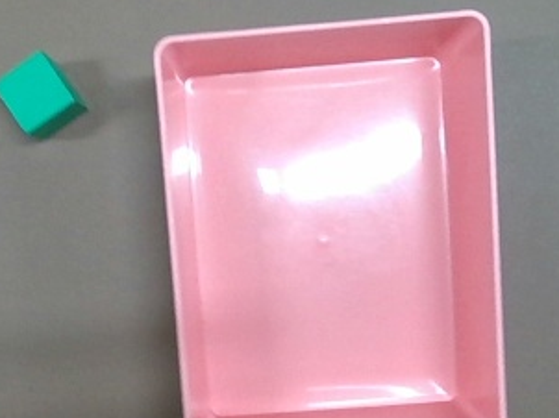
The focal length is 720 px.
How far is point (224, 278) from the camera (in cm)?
63.1
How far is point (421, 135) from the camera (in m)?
0.61
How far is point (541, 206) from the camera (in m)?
0.61
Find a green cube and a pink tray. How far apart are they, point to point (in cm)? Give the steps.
Green cube: pixel (36, 91), depth ≈ 57.2 cm
Pink tray: pixel (328, 150), depth ≈ 61.4 cm
Difference across the image ≈ 24.3 cm
Depth difference = 61.4 - 57.2 = 4.2 cm
Straight-line distance = sqrt(difference across the image^2 + depth difference^2) = sqrt(24.3^2 + 4.2^2) = 24.7 cm
